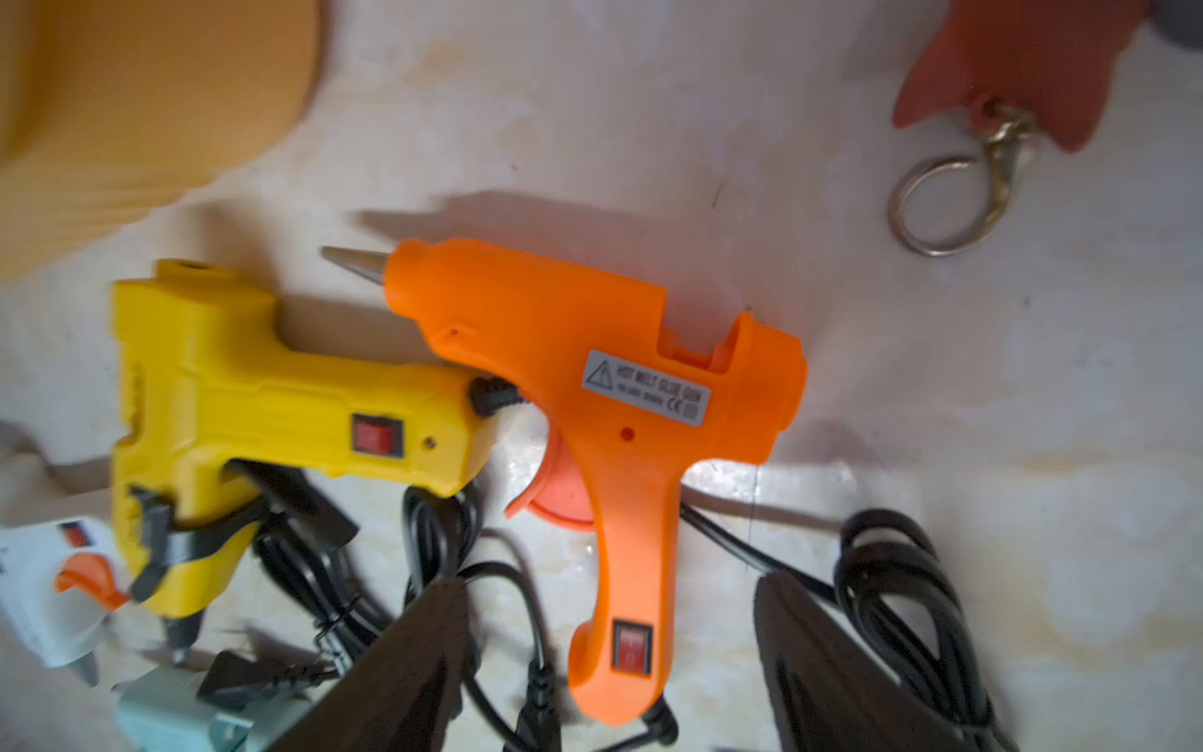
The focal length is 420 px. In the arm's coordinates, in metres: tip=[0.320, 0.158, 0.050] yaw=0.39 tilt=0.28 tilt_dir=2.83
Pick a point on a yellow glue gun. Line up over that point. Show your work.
Yellow glue gun: pixel (232, 403)
Going straight down, the gripper lands at: (616, 575)
Offset right in the picture ≈ -0.113 m
Offset up in the picture ≈ 0.033 m
Picture right, in the arm's axes = (cos(yaw), sin(yaw)) = (cos(0.39), sin(0.39)) = (0.925, 0.380)
Picture up, in the arm's axes = (-sin(yaw), cos(yaw)) = (-0.380, 0.925)
Move = offset right · picture right + offset up · picture up = -0.113 · (0.925, 0.380) + 0.033 · (-0.380, 0.925) = (-0.117, -0.012) m
Goal = tip + move = (0.320, 0.158) + (-0.117, -0.012) = (0.203, 0.146) m
Length of the move = √((-0.117)² + (-0.012)²) = 0.118 m
Lined up already (within 0.02 m)? 0.118 ≥ 0.02, so no
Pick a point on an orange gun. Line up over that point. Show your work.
Orange gun: pixel (645, 405)
Going straight down, the gripper lands at: (616, 575)
Offset right in the picture ≈ 0.005 m
Offset up in the picture ≈ 0.041 m
Picture right, in the arm's axes = (cos(yaw), sin(yaw)) = (cos(0.39), sin(0.39)) = (0.925, 0.380)
Picture up, in the arm's axes = (-sin(yaw), cos(yaw)) = (-0.380, 0.925)
Move = offset right · picture right + offset up · picture up = 0.005 · (0.925, 0.380) + 0.041 · (-0.380, 0.925) = (-0.011, 0.040) m
Goal = tip + move = (0.320, 0.158) + (-0.011, 0.040) = (0.309, 0.198) m
Length of the move = √((-0.011)² + 0.040²) = 0.041 m
Lined up already (within 0.02 m)? 0.041 ≥ 0.02, so no
